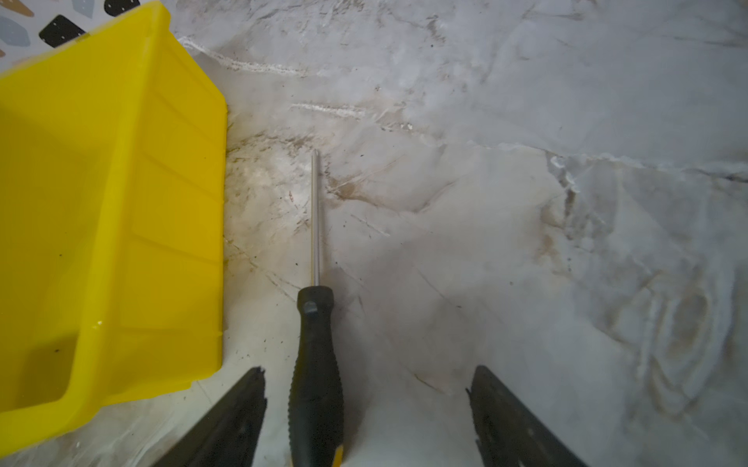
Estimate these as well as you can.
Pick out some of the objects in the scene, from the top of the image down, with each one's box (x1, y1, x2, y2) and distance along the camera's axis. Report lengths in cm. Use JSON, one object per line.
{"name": "yellow plastic bin", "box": [0, 2, 227, 456], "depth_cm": 22.7}
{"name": "black screwdriver", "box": [289, 152, 344, 467], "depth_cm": 11.8}

